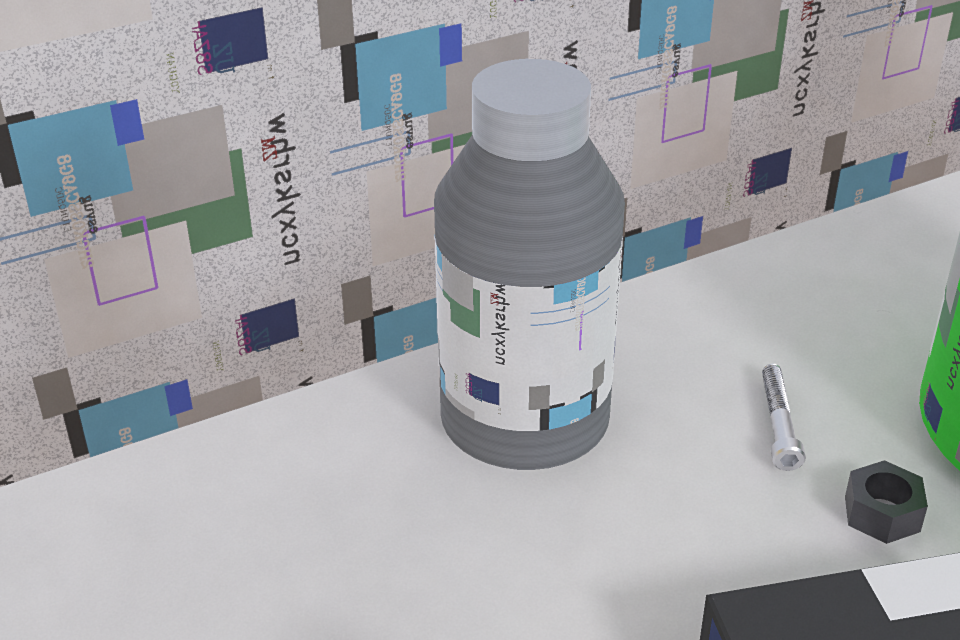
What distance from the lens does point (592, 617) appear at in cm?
34.3

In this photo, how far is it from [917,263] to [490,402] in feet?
0.589

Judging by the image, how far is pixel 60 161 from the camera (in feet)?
2.186

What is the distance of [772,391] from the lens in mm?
402

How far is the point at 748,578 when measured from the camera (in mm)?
353

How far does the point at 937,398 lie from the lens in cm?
38.0

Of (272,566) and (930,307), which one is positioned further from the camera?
(930,307)

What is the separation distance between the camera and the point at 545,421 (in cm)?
37.5

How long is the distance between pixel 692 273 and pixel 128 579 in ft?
0.702

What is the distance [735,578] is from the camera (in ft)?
1.157

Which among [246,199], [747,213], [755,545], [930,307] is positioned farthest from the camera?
[747,213]

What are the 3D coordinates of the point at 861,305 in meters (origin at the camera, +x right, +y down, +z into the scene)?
(0.126, -0.005, 0.447)

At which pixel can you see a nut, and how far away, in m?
[892,490], 0.372 m

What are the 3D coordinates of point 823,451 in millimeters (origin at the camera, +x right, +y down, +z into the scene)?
(99, 38, 391)

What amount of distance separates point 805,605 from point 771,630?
0.012 metres

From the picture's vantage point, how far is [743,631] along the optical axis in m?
0.305

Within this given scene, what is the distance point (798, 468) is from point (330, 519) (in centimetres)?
13.3

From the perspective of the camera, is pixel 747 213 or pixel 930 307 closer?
pixel 930 307
